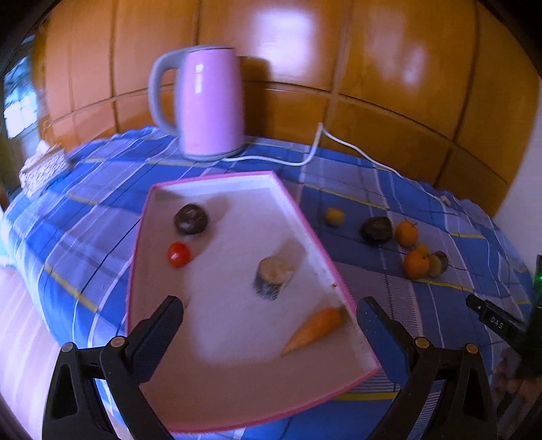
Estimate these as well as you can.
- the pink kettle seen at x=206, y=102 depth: 31.5cm
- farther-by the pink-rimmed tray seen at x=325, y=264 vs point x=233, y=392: 7.2cm
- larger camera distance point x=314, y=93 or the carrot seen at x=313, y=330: point x=314, y=93
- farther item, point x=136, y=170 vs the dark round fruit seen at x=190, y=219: point x=136, y=170
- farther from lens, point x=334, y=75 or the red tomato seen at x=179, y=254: point x=334, y=75
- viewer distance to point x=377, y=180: 41.9cm
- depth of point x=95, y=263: 19.4cm
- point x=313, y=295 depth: 19.9cm
